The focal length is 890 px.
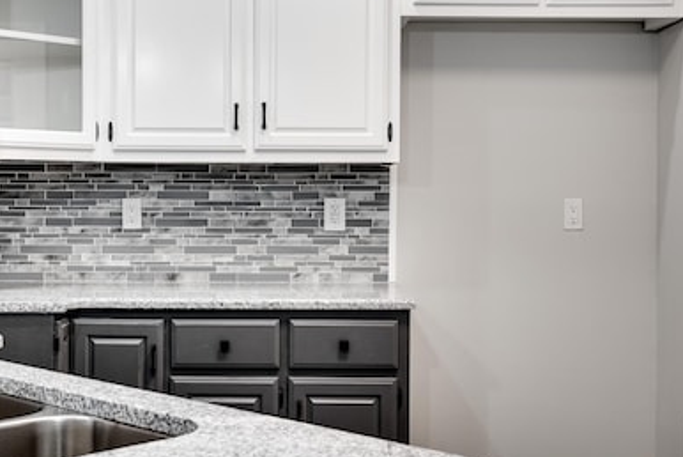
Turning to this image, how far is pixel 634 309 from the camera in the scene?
11.1ft

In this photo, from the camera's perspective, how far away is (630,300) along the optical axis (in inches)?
134

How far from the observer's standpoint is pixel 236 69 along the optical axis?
293 cm

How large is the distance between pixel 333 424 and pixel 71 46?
1.49m

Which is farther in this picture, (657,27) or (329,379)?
(657,27)

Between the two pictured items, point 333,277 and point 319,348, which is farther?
point 333,277

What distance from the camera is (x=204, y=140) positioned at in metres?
2.93

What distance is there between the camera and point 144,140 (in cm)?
292

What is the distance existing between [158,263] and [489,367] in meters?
1.29

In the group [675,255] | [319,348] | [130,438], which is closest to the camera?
[130,438]

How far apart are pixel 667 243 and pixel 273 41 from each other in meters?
1.59

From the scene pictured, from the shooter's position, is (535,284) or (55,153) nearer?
(55,153)

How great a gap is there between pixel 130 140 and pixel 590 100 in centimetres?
170

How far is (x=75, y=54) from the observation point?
2.88 meters

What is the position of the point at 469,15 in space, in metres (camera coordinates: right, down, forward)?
(0.44, -0.74, 3.09)

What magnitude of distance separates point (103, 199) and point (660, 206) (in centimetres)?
205

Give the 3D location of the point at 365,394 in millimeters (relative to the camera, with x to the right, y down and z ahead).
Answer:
(70, 498, 2698)

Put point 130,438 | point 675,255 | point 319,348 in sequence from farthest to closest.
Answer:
point 675,255 > point 319,348 > point 130,438

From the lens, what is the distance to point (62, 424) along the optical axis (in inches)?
51.1

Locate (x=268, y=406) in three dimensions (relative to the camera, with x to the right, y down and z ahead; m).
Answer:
(-0.22, 0.54, 2.68)

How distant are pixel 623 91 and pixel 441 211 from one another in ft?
2.65

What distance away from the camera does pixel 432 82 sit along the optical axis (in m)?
3.31

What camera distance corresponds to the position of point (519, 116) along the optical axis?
11.0 ft
